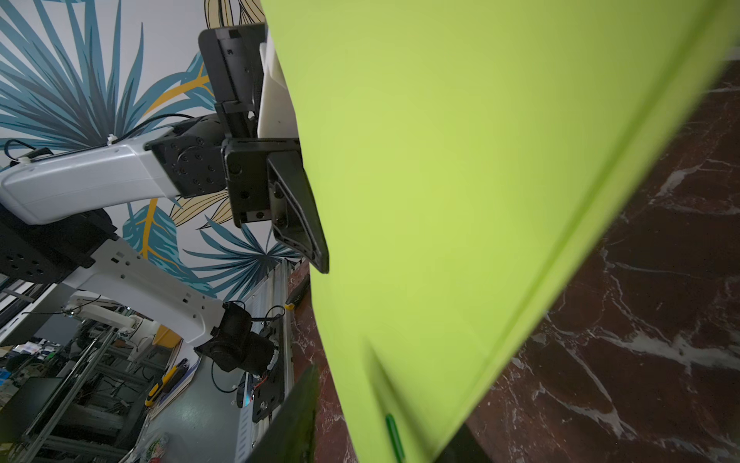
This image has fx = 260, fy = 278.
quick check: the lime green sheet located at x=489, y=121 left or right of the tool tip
Right, judging by the image.
